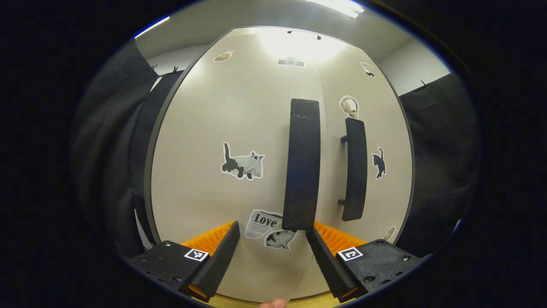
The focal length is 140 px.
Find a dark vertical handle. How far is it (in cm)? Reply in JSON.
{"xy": [304, 129], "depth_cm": 13.3}
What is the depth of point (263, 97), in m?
0.181
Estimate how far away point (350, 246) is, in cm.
6.9
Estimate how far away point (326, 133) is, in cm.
17.3
